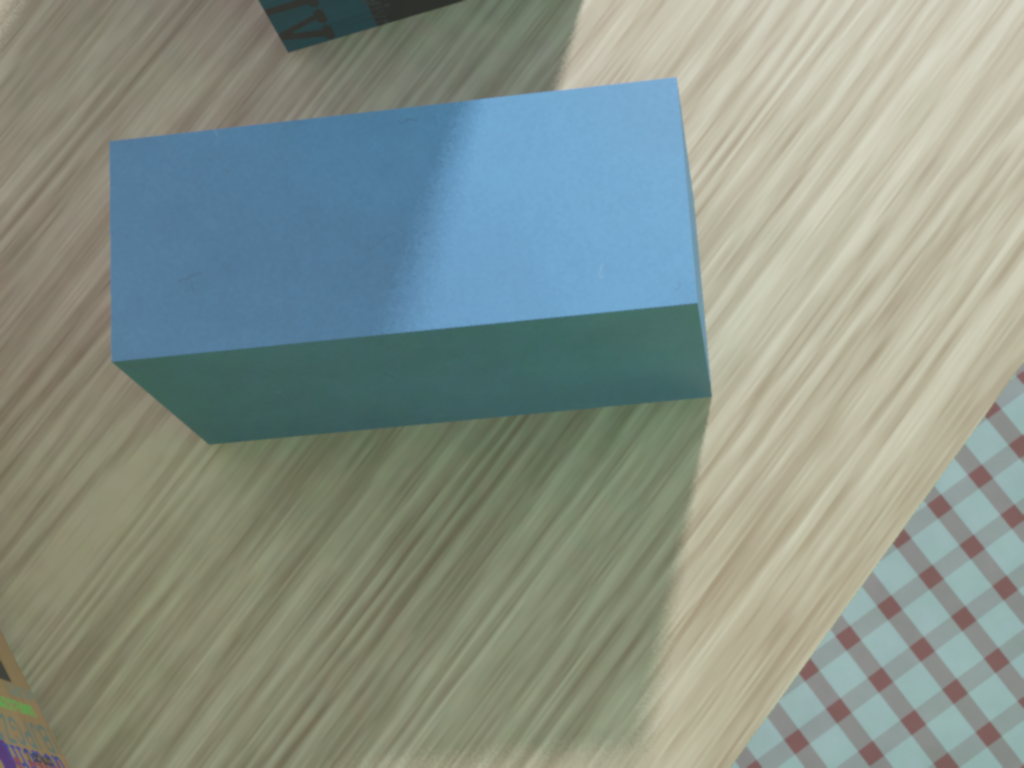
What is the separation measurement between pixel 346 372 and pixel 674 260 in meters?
0.059

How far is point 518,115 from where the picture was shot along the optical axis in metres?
0.323

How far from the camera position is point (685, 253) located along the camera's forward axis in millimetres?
314

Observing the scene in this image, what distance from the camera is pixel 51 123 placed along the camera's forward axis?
0.397m

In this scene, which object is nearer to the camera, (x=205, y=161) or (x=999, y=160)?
(x=205, y=161)

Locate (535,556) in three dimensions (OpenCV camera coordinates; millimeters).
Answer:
(4, 31, 361)

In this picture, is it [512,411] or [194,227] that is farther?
[512,411]

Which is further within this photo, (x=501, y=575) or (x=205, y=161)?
(x=501, y=575)

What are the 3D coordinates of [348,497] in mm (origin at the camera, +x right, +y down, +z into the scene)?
(-30, 21, 369)

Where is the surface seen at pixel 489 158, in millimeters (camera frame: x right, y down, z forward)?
(-4, -36, 322)

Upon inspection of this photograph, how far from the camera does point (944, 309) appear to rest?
363 mm

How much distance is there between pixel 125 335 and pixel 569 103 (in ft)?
0.261

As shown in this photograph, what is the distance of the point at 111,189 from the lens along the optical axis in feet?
1.081

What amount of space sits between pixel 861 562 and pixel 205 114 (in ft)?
0.496

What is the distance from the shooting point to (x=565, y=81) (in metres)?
0.385

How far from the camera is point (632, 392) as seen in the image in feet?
1.176

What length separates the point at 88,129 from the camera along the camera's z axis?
39.5cm

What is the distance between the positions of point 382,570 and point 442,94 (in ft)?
0.302

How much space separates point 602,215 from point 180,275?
6.8cm

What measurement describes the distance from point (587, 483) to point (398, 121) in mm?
77

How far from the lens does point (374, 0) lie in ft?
1.253
